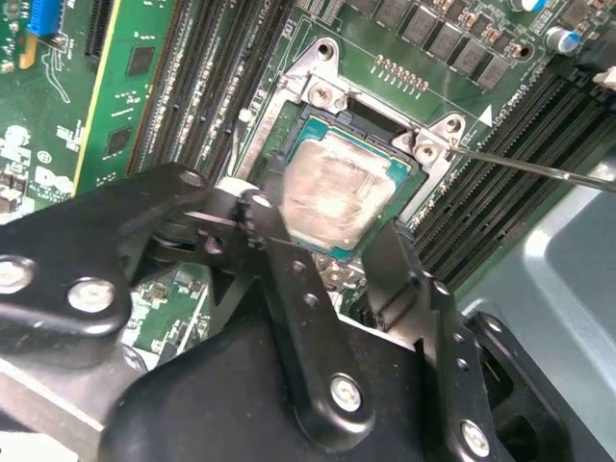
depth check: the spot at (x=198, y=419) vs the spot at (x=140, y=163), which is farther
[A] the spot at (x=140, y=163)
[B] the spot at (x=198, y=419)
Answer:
[A]
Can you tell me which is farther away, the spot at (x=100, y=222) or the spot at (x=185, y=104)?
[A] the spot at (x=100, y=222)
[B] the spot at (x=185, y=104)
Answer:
[B]
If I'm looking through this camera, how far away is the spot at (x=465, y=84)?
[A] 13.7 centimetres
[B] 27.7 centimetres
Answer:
[A]
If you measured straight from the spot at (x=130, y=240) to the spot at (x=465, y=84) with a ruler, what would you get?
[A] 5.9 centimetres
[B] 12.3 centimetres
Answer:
[B]
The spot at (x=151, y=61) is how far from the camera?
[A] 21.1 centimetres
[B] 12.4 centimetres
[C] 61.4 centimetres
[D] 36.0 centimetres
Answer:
[B]
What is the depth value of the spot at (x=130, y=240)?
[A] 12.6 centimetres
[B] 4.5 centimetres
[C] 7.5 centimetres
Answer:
[C]
